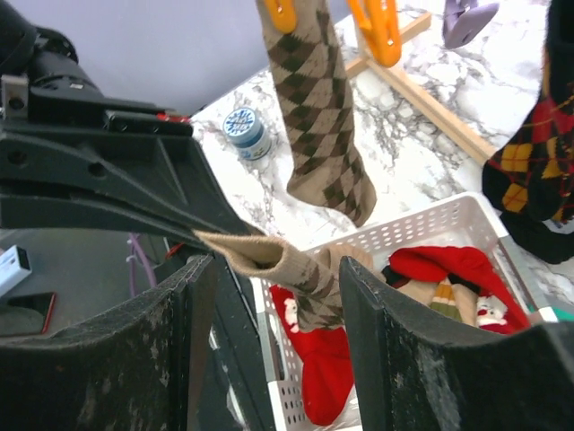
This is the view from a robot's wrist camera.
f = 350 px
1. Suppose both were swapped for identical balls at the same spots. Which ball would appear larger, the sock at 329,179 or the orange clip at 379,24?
the orange clip
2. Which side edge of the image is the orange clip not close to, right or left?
left
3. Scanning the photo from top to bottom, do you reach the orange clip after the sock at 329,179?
no
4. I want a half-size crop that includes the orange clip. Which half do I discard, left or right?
left
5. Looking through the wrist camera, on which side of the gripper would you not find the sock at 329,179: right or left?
left
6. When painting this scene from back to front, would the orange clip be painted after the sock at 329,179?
yes
